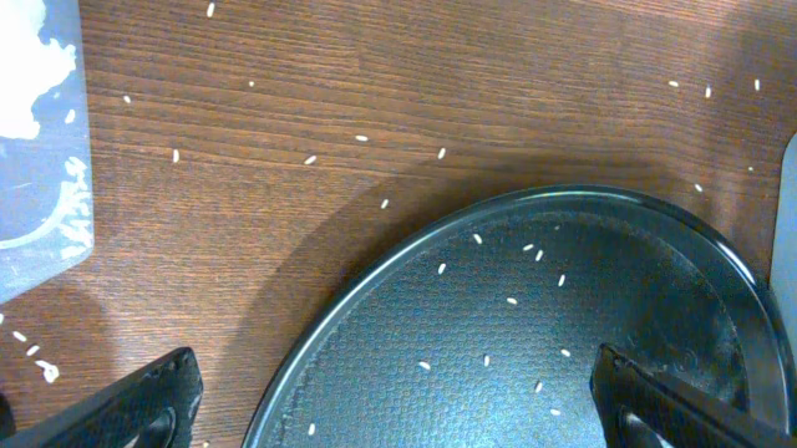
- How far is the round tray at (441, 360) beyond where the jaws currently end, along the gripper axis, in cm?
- About 9.7 cm
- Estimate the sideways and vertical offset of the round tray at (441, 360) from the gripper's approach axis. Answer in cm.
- Right 2.4 cm, down 9.4 cm
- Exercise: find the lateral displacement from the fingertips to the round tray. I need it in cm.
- Right 2.4 cm
